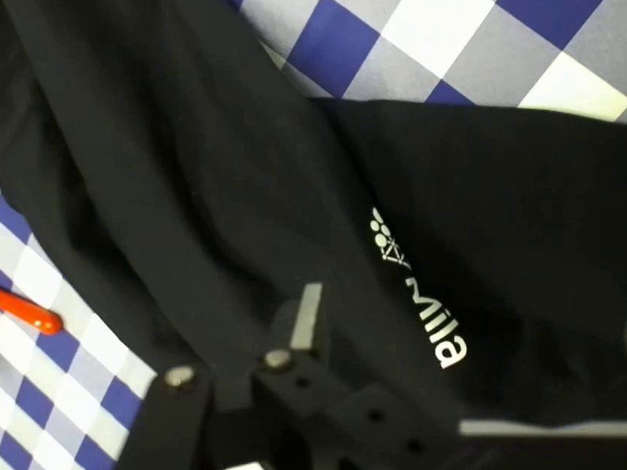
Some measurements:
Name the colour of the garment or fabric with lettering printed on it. Black
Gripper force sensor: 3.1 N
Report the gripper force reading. 3.1 N
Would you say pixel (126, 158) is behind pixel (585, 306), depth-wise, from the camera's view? yes
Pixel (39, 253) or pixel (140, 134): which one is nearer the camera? pixel (140, 134)
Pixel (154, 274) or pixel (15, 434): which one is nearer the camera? pixel (154, 274)
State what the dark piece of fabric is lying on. The dark fabric is lying on a checkered cloth.
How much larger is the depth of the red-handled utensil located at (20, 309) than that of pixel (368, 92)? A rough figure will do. 20 centimeters
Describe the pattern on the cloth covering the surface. It has a checkered pattern of blue, white and grey.
